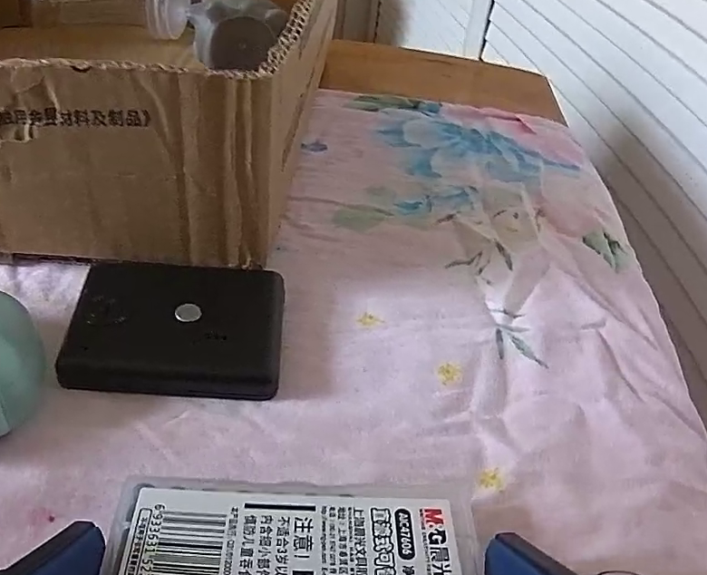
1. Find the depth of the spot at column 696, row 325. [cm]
39.9 cm
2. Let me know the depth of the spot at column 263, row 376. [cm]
19.2 cm
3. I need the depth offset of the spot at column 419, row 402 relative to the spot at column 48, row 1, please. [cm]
-15.7 cm
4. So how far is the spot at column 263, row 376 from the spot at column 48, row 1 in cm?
30.4 cm
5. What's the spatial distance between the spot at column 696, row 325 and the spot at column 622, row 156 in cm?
15.0 cm
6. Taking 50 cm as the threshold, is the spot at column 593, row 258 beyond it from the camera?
No
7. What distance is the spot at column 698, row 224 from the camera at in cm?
39.8 cm
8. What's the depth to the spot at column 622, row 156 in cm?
48.5 cm
